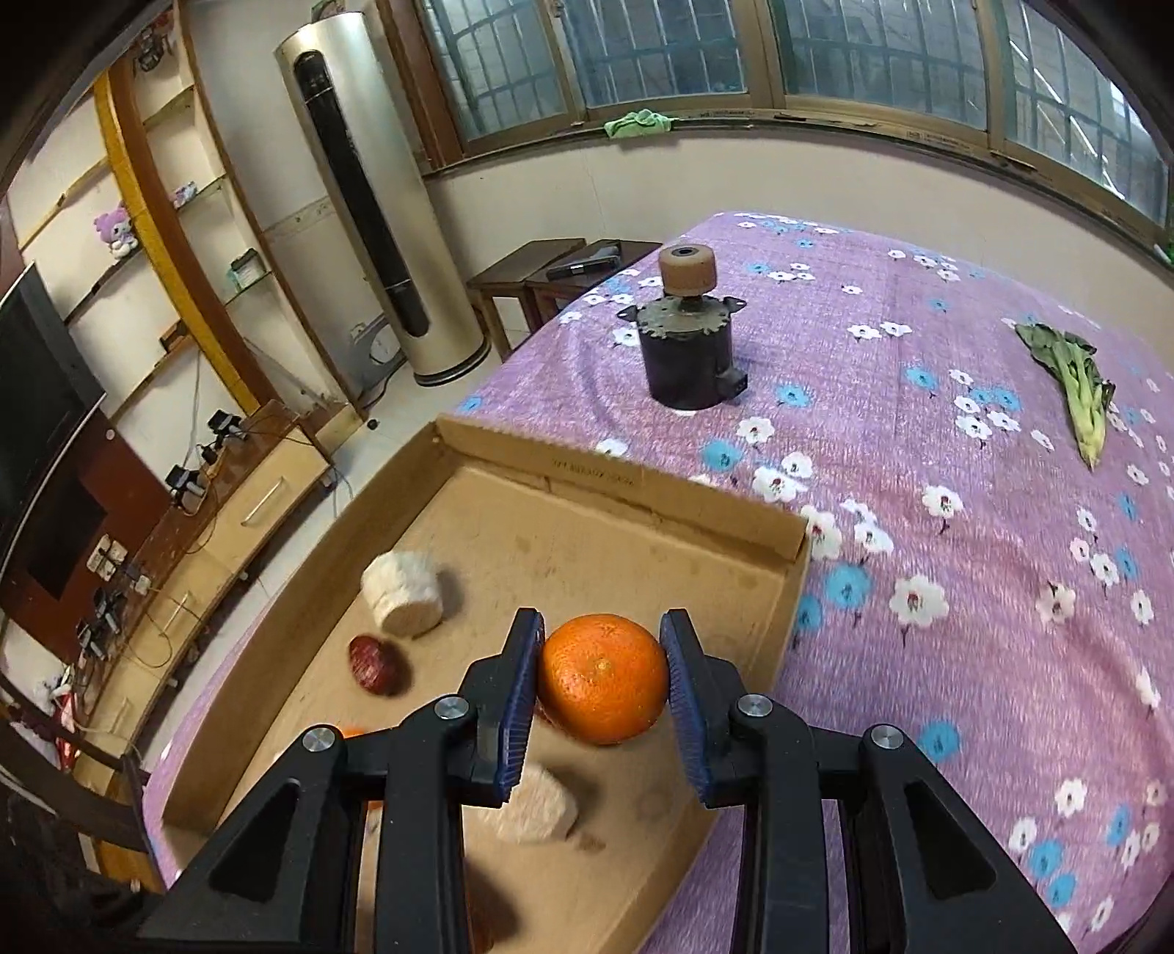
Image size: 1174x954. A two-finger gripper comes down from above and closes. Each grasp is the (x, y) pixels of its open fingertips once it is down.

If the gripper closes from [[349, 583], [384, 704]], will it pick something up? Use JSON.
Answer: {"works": false, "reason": "misses"}

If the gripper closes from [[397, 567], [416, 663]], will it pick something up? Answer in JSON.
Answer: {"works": true}

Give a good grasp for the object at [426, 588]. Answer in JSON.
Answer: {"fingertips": [[373, 633], [464, 575]]}

